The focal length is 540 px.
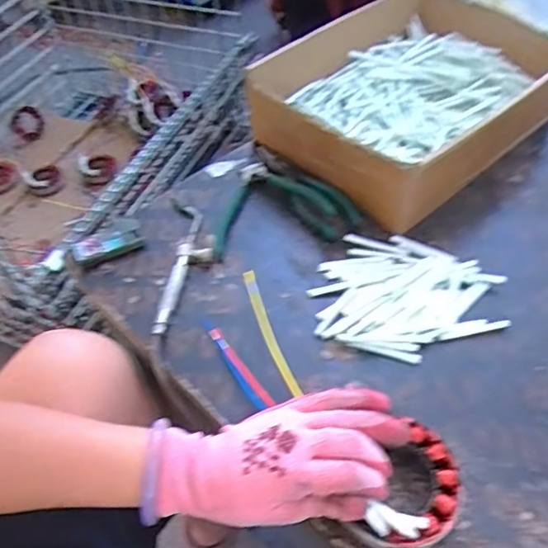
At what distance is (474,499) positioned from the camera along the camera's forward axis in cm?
38.4

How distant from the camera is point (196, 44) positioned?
1.40 meters

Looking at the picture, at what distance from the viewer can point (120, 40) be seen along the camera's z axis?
5.382 feet

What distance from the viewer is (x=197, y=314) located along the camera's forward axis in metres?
0.50

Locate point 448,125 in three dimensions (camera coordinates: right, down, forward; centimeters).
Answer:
(20.3, -17.4, 62.7)

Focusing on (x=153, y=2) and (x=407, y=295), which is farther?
(x=153, y=2)

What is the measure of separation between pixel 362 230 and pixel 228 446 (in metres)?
0.27

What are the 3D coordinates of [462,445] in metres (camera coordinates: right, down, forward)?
(0.144, 0.131, 0.411)

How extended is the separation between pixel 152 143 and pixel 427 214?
607 millimetres

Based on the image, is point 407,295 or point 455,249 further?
point 455,249

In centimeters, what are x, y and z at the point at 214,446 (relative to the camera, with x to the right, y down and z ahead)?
(-4.2, 12.0, 37.6)

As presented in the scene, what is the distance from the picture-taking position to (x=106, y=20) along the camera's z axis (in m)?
1.60

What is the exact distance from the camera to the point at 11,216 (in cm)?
128.9

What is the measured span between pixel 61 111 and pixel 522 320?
153.8 centimetres

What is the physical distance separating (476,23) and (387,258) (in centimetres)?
41.3

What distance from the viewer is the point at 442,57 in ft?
2.25

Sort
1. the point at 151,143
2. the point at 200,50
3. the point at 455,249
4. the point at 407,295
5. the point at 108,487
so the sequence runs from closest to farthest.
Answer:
the point at 108,487 < the point at 407,295 < the point at 455,249 < the point at 151,143 < the point at 200,50

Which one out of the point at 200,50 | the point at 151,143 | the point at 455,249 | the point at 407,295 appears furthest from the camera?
the point at 200,50

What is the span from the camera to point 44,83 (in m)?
1.65

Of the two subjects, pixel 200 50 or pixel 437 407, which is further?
pixel 200 50

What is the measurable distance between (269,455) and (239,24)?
126.3 cm

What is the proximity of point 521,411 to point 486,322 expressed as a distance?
8.4 centimetres

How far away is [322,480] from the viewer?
0.34 metres
